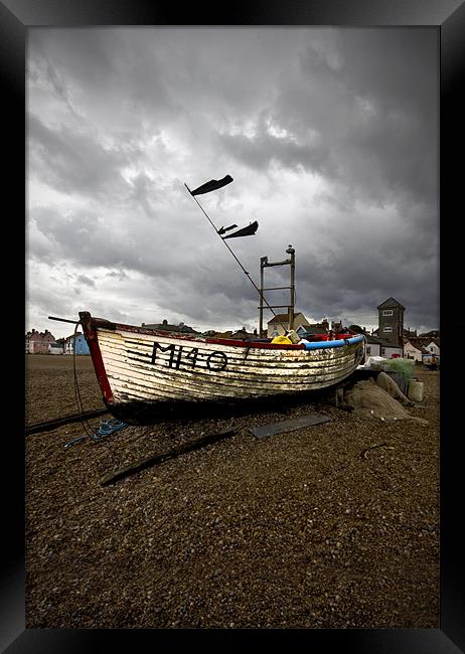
Prompt: How far off is the wooden plank on beach at 163,457 from whoever took this picture?
a. 3.70 m
b. 2.25 m
Response: a.

Prompt: Find the depth of the fishing boat at 209,362.
a. 10.08 m
b. 6.41 m
c. 4.07 m
d. 2.59 m
Response: c.

